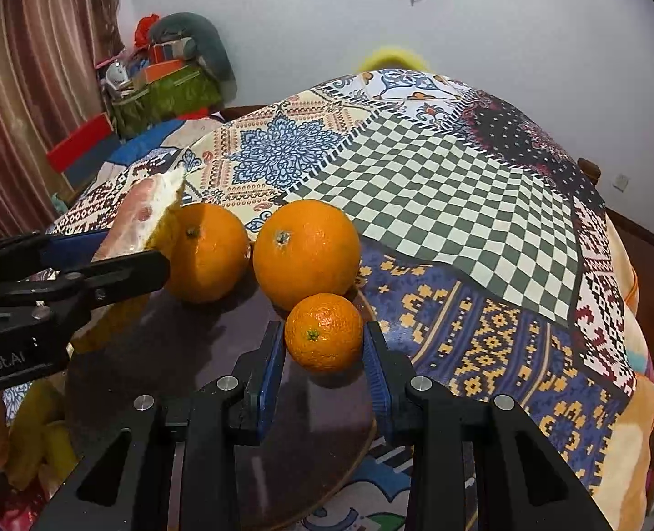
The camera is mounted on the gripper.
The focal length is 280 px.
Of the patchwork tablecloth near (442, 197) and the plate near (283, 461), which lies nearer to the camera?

The plate.

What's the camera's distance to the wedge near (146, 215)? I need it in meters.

Approx. 0.117 m.

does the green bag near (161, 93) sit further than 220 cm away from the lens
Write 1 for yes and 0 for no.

0

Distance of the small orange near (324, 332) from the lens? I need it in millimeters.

Approx. 106 mm.

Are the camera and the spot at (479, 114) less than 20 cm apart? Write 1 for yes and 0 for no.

0

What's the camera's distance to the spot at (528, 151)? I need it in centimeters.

Approx. 27.5 cm.

